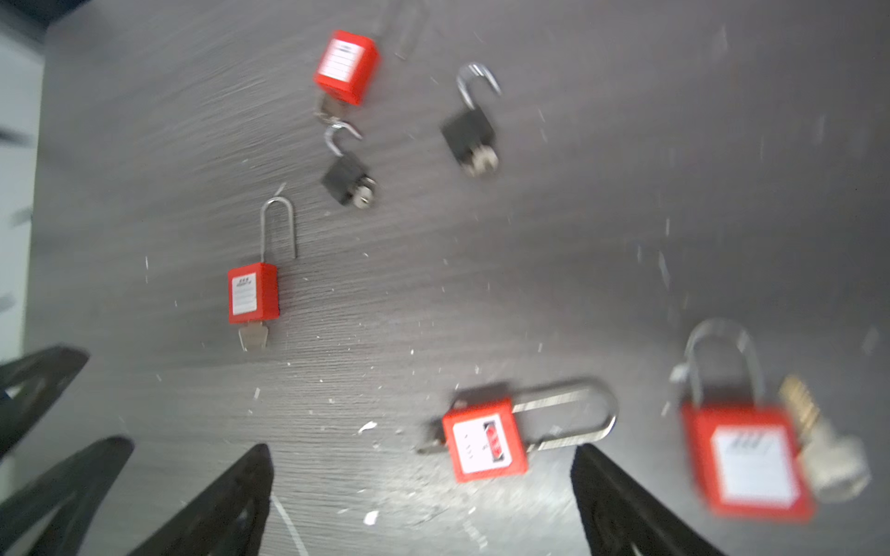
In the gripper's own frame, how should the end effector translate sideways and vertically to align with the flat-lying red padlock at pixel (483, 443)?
right: 3.9 cm / down: 8.6 cm
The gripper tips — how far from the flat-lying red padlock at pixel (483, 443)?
11.7 cm
